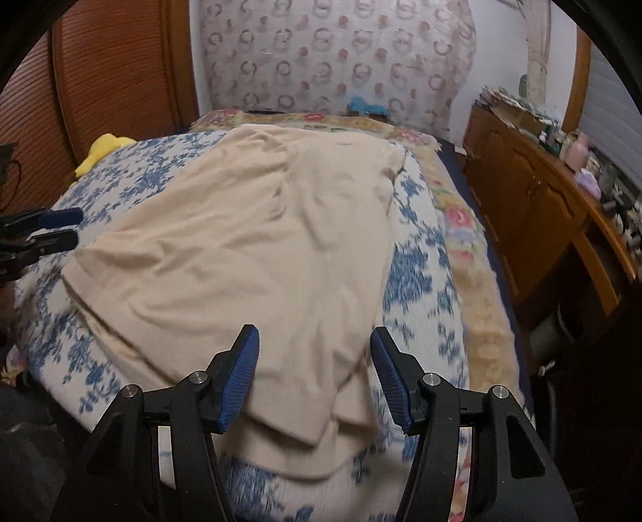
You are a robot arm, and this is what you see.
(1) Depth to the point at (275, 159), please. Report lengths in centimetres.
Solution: 25.6cm.
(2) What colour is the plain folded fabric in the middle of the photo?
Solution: The folded fabric is beige.
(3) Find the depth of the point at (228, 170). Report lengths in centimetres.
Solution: 23.8cm.
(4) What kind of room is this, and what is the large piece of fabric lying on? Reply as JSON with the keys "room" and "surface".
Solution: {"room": "bedroom", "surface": "bed"}
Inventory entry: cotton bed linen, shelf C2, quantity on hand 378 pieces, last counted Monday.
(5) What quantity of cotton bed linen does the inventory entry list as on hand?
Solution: 378 pieces
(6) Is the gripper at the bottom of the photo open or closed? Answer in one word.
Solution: Open
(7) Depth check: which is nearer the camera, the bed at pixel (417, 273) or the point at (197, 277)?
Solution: The point at (197, 277).
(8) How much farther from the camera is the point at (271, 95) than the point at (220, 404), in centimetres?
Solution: 169.6cm.
